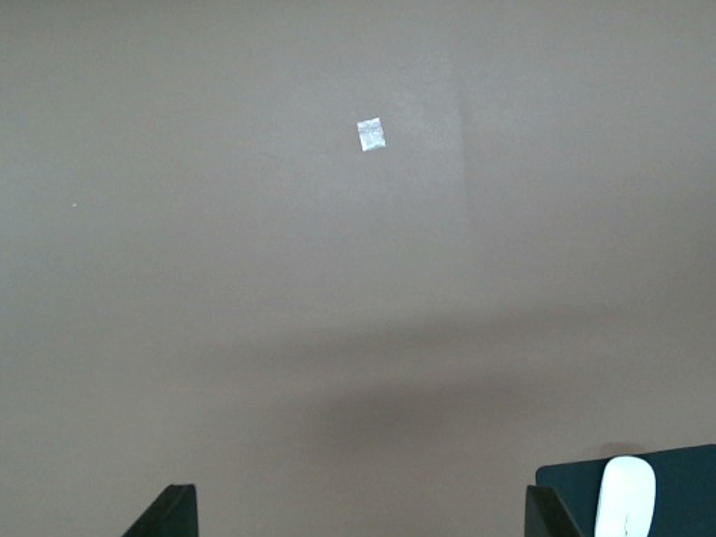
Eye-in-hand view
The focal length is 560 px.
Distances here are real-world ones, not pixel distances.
The distance of the point at 662,431 from the point at 142,320 is about 58 centimetres.
The camera sees the point at 650,172 at a depth of 55 centimetres.
The point at 43,235 lies at roughly 62 centimetres from the camera.
The range from the camera to the point at 208,431 is 62 centimetres.
